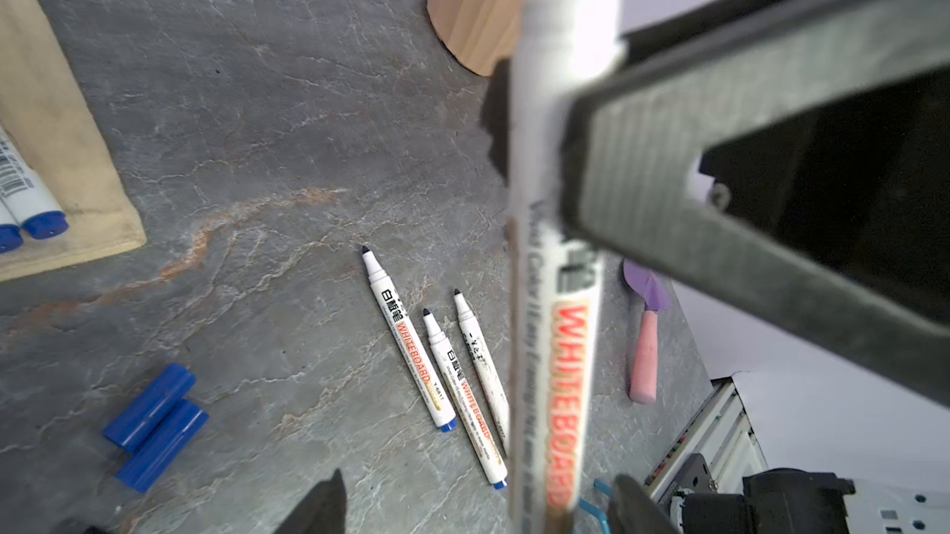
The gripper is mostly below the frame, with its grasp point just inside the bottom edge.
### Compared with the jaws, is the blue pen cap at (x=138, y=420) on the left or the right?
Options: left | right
left

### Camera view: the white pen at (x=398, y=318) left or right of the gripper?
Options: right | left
left

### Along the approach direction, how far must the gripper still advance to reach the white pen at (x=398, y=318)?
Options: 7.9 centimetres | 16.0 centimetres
16.0 centimetres

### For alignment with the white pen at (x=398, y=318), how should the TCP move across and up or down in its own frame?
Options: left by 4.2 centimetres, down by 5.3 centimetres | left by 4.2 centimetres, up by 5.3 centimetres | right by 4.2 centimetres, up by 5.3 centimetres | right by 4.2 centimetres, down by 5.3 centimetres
left by 4.2 centimetres, down by 5.3 centimetres

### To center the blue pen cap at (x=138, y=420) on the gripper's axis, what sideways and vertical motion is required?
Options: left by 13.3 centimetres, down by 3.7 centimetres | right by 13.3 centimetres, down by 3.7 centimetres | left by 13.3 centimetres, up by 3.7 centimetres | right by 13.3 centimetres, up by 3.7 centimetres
left by 13.3 centimetres, down by 3.7 centimetres

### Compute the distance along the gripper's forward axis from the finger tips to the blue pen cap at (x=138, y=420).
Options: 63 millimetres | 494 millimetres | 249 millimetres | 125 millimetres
63 millimetres

